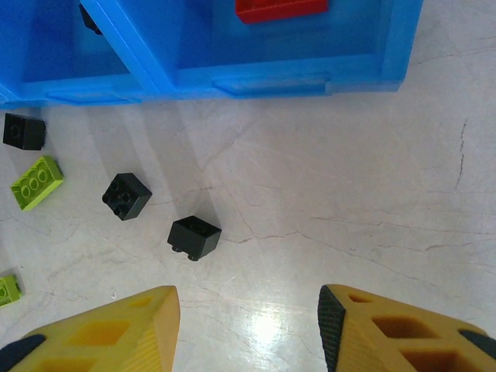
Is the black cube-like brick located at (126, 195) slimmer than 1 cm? No.
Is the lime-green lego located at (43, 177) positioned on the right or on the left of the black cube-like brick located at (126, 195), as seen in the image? Left.
